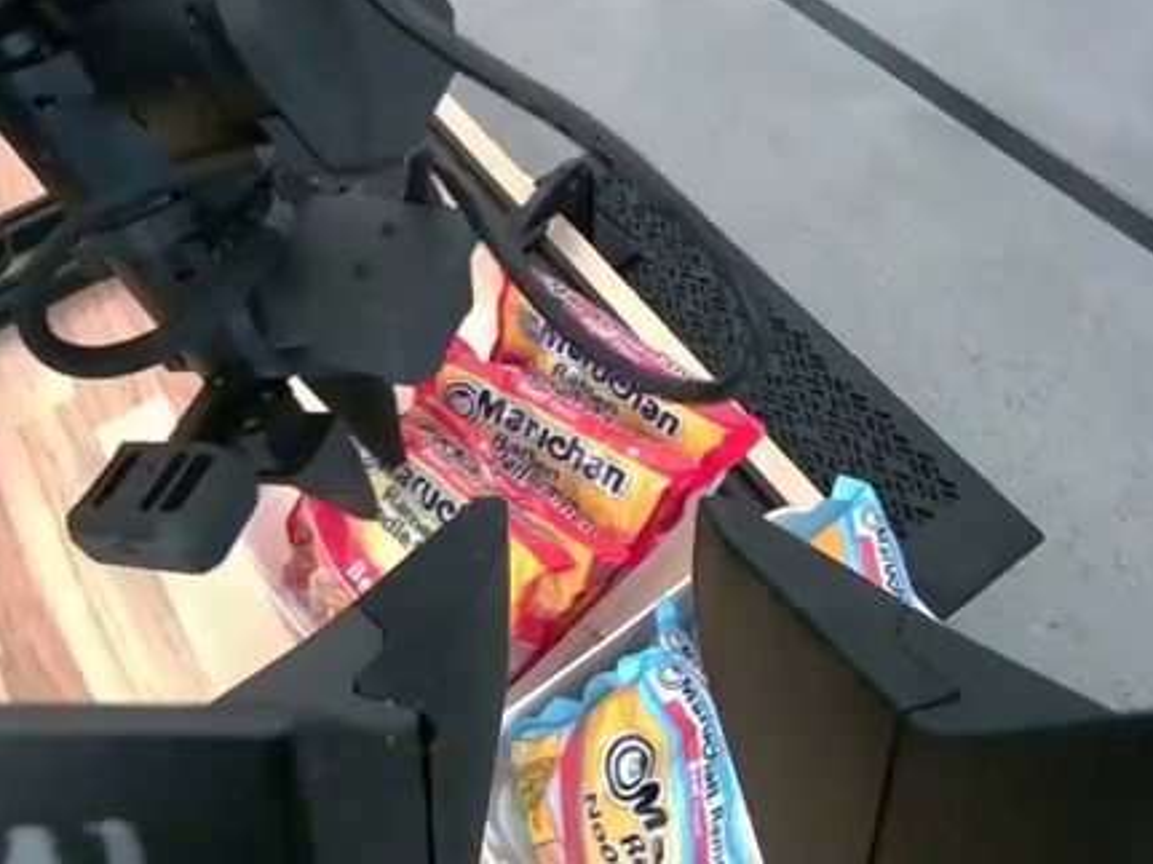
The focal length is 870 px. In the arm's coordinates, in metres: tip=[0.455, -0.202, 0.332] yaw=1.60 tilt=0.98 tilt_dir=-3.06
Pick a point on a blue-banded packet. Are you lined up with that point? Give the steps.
Blue-banded packet: at (613, 793)
Spot straight below the gripper: (602, 817)
Offset right in the image: about 0.004 m
Offset up in the image: about 0.007 m
Image right, in the arm's axes = (cos(yaw), sin(yaw)) = (cos(1.60), sin(1.60)) = (-0.029, 1.000)
Image up, in the arm's axes = (-sin(yaw), cos(yaw)) = (-1.000, -0.029)
Move = offset right * image right + offset up * image up = 0.004 * (-0.029, 1.000) + 0.007 * (-1.000, -0.029) = (-0.007, 0.004) m
Target = tip + move = (0.455, -0.202) + (-0.007, 0.004) = (0.448, -0.198) m
Distance to move = sqrt((-0.007)^2 + 0.004^2) = 0.008 m
Lined up (within 0.02 m)? 0.008 < 0.02, so yes
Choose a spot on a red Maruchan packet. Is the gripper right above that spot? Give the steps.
Red Maruchan packet: at (608, 477)
Spot straight below the gripper: (602, 817)
Offset right in the image: about 0.009 m
Offset up in the image: about 0.140 m
Image right, in the arm's axes = (cos(yaw), sin(yaw)) = (cos(1.60), sin(1.60)) = (-0.029, 1.000)
Image up, in the arm's axes = (-sin(yaw), cos(yaw)) = (-1.000, -0.029)
Move = offset right * image right + offset up * image up = 0.009 * (-0.029, 1.000) + 0.140 * (-1.000, -0.029) = (-0.140, 0.005) m
Target = tip + move = (0.455, -0.202) + (-0.140, 0.005) = (0.315, -0.197) m
Distance to move = sqrt((-0.140)^2 + 0.005^2) = 0.140 m
Lined up (within 0.02 m)? 0.140 >= 0.02, so no
